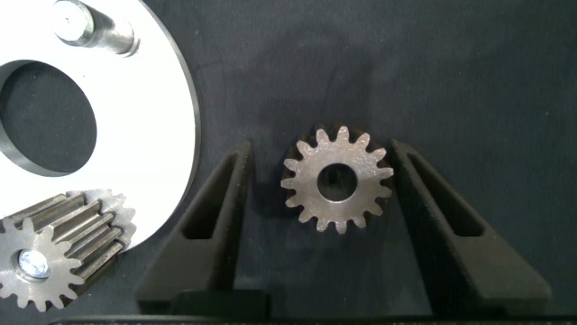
Input: Can you measure the spot at 12,122 to the spot at 57,193? (Unit: cm)
Output: 3.9 centimetres.
Input: Estimate the real-world distance between the spot at 204,54 and the spot at 339,28. (Unit: cm)
Output: 5.7 centimetres.
Input: How far is the spot at 127,83 from me, looking through this camera? (Unit: cm)
Output: 12.2 centimetres.
